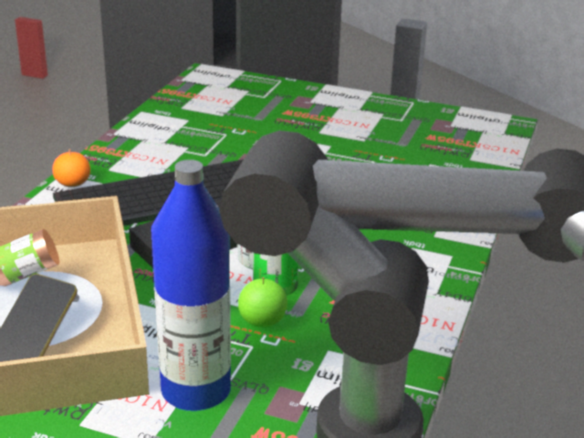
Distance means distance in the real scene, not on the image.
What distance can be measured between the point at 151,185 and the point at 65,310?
421mm

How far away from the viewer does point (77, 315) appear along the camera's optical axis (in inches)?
51.85

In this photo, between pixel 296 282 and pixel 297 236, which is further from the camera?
pixel 296 282

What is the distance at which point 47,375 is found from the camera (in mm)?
1141

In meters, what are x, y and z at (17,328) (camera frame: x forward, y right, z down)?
(1.237, -0.352, 0.140)

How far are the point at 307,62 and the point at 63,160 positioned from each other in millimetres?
838

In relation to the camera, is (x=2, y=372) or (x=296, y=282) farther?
(x=296, y=282)

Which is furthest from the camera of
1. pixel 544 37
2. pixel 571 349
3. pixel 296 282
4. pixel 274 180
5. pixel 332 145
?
pixel 544 37

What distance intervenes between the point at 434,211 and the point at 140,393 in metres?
0.437

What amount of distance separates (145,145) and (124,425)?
2.490ft

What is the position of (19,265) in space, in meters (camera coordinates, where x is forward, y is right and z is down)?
(1.322, -0.373, 0.064)

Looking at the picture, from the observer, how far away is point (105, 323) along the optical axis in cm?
131.3

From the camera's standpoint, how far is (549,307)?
9.748ft

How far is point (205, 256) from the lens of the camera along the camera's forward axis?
1.064 m

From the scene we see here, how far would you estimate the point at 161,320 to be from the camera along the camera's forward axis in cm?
112.2

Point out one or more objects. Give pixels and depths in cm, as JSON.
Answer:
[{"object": "bottle", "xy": [192, 295], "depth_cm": 108.5}]

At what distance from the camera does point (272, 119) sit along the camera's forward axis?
1913mm

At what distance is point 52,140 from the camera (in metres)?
3.892
